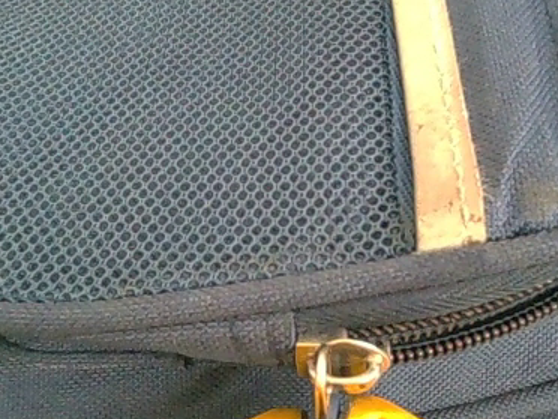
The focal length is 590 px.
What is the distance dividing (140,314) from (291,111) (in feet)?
0.122

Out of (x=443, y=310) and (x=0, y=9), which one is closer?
(x=443, y=310)

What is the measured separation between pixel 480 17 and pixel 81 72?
6.8 cm

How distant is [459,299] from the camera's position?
0.084m

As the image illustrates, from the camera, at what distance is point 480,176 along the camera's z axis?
0.079 m

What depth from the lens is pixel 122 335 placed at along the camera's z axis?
8.4 centimetres

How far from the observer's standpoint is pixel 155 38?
4.10 inches

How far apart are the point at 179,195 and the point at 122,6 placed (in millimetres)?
44

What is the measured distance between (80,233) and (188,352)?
0.024 meters

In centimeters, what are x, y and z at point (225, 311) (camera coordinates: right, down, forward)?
(-0.7, 1.4, 7.9)

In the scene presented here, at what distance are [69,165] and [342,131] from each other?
43mm

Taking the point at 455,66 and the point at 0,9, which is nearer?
the point at 455,66

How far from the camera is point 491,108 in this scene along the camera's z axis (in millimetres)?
85

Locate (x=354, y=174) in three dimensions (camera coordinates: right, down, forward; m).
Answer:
(0.011, -0.005, 0.083)

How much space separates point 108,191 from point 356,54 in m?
0.044

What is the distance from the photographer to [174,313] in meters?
0.080

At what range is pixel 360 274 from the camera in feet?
0.252

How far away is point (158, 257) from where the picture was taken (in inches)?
3.33

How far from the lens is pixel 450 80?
87 millimetres

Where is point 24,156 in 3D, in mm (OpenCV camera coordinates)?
(-41, -8, 96)
